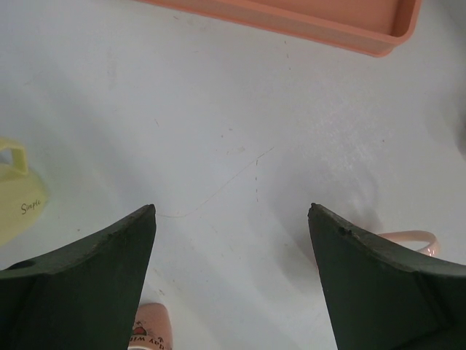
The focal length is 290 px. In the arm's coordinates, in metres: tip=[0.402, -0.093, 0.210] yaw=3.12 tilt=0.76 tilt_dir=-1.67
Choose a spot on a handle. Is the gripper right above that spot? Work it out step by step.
Handle: pixel (18, 151)
Going straight down, the gripper lands at: (223, 171)
Gap right in the picture ~ -0.197 m
Gap up in the picture ~ 0.030 m
Picture right, in the arm's axes = (cos(yaw), sin(yaw)) = (cos(3.12), sin(3.12)) = (-1.000, 0.022)
Picture up, in the arm's axes = (-sin(yaw), cos(yaw)) = (-0.022, -1.000)
Move = gap right * picture right + gap up * picture up = -0.197 * (-1.000, 0.022) + 0.030 * (-0.022, -1.000) = (0.196, -0.034) m
Target = tip + move = (0.402, -0.093) + (0.196, -0.034) = (0.598, -0.127) m
Length of the move = sqrt(0.196**2 + (-0.034)**2) = 0.199 m
Lined up (within 0.02 m)? 0.199 >= 0.02, so no
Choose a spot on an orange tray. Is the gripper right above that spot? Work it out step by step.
Orange tray: pixel (369, 27)
Going straight down, the gripper lands at: (223, 171)
Gap right in the picture ~ 0.168 m
Gap up in the picture ~ 0.163 m
Picture right, in the arm's axes = (cos(yaw), sin(yaw)) = (cos(3.12), sin(3.12)) = (-1.000, 0.022)
Picture up, in the arm's axes = (-sin(yaw), cos(yaw)) = (-0.022, -1.000)
Move = gap right * picture right + gap up * picture up = 0.168 * (-1.000, 0.022) + 0.163 * (-0.022, -1.000) = (-0.172, -0.159) m
Target = tip + move = (0.402, -0.093) + (-0.172, -0.159) = (0.230, -0.252) m
Length of the move = sqrt((-0.172)**2 + (-0.159)**2) = 0.234 m
Lined up (within 0.02 m)? 0.234 >= 0.02, so no
